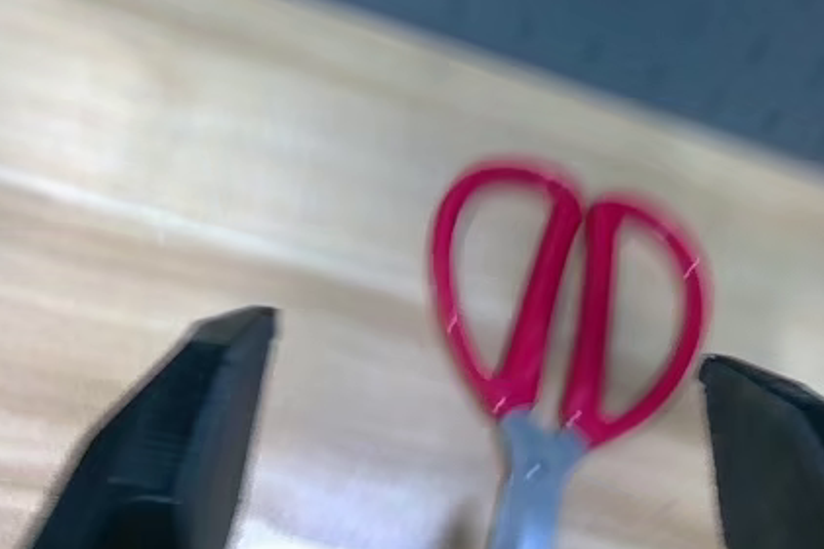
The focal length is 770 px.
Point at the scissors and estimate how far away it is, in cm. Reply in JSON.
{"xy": [541, 458], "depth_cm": 19.3}
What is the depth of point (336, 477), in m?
0.18
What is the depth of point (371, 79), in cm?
24.2
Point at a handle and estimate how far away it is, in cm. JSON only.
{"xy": [502, 389], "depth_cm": 20.0}
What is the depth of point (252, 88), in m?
0.23
